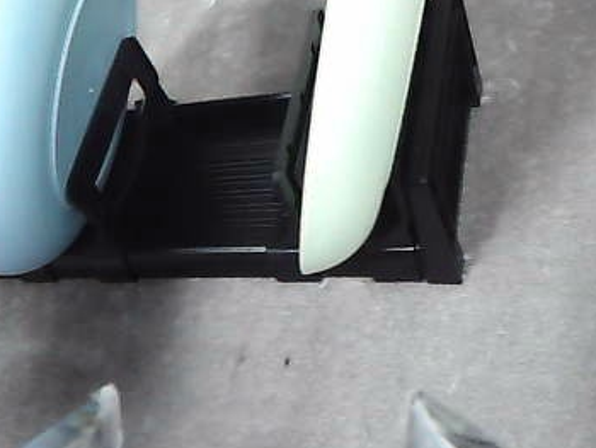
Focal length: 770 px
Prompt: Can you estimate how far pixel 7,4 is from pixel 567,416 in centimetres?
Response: Around 26.5 cm.

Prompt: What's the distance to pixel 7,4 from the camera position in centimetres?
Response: Around 28.5 cm.

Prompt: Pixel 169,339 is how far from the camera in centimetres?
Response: Around 39.0 cm.

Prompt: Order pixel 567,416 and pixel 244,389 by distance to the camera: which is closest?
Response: Pixel 567,416.

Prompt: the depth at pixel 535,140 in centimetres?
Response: Around 38.1 cm.

